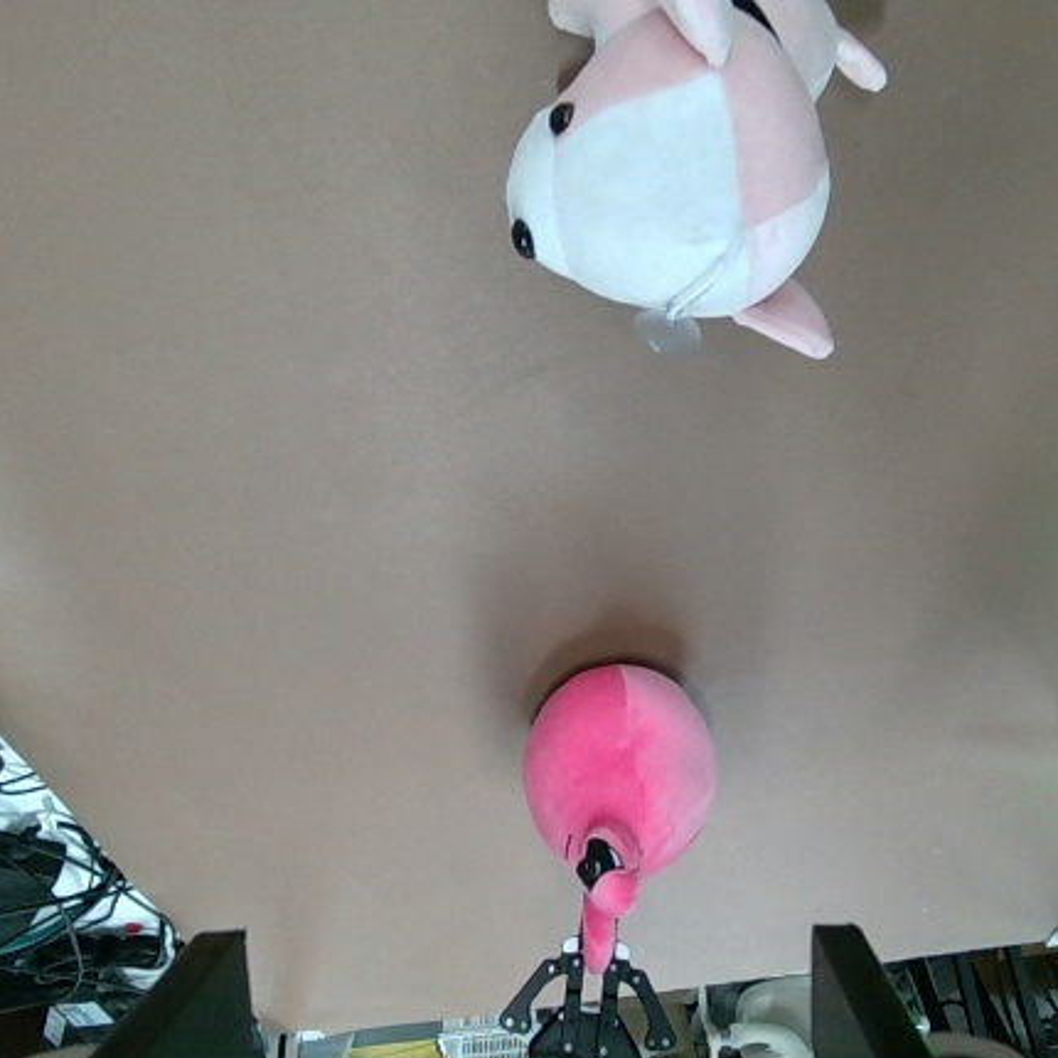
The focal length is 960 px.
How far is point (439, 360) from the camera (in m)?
0.536
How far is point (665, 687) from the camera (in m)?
0.740
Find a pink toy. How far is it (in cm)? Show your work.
Location: (618, 763)
Edges: (544, 840), (715, 777)
Apparent size = sqrt((715 - 544)**2 + (840 - 777)**2) = 182 px
True size ~ 13.7 cm
Distance from the camera = focal length * true size / apparent size = 960 * 13.7 / 182 = 72.3 cm
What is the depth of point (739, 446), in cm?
60.7
